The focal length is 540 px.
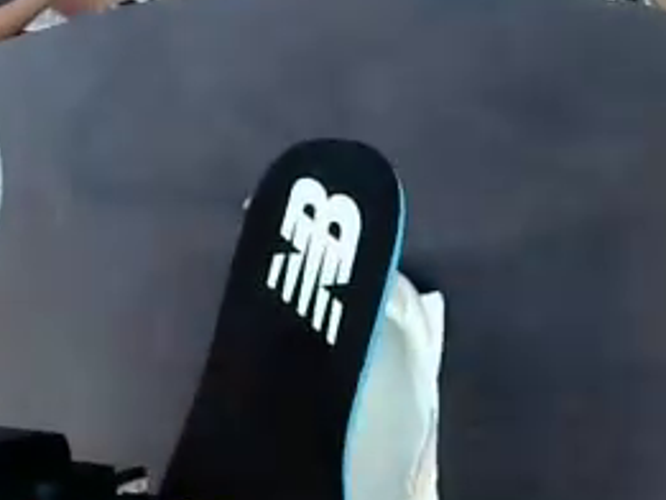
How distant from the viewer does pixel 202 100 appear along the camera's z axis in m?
0.48

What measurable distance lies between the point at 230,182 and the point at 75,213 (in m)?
0.17

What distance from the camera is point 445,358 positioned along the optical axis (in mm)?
385

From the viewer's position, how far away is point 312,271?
0.19m

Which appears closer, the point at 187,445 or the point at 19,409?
the point at 187,445

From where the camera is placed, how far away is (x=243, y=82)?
47.7cm

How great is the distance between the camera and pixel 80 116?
1.709ft

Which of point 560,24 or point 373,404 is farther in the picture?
point 560,24

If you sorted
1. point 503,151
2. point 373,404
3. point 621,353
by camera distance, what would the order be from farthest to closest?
1. point 503,151
2. point 621,353
3. point 373,404

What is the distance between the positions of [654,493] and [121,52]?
0.64 m

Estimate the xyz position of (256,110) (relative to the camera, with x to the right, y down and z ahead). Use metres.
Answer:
(-0.065, -0.125, 0.467)

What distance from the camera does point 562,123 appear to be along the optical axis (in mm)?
403

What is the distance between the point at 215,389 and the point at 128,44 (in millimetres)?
470

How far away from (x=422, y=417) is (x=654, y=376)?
20.0 cm

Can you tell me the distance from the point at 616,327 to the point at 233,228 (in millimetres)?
313

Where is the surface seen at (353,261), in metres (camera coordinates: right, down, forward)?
(0.007, 0.004, 0.191)

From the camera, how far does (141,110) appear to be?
19.67 inches

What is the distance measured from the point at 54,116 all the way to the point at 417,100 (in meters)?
0.38

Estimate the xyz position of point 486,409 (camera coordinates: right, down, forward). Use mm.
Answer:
(113, 111, 369)

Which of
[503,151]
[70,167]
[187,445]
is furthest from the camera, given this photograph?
[70,167]

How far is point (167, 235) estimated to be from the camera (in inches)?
18.16

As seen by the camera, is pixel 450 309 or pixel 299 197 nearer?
pixel 299 197

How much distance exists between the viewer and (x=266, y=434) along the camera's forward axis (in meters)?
0.18
